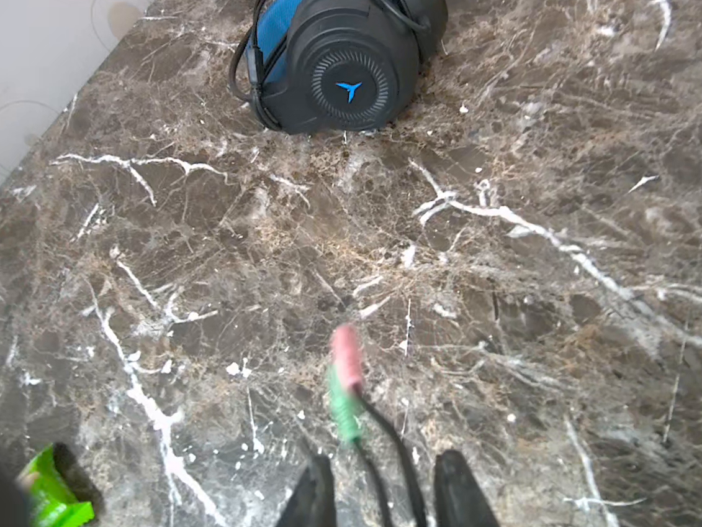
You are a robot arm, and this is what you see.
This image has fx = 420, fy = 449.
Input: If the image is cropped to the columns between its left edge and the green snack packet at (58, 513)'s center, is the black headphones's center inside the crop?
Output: no
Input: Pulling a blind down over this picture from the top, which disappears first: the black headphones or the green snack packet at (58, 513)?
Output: the black headphones
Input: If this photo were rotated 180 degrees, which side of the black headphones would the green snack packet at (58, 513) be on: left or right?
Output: right
